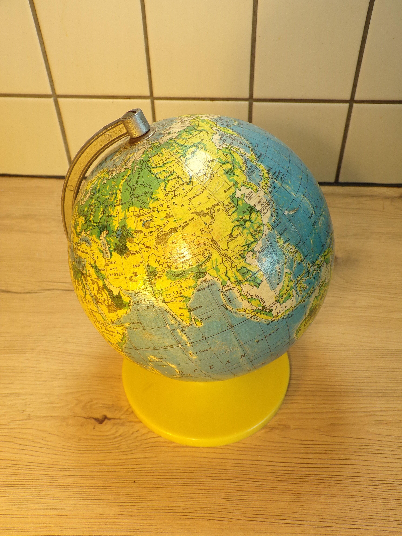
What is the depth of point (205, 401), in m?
0.366
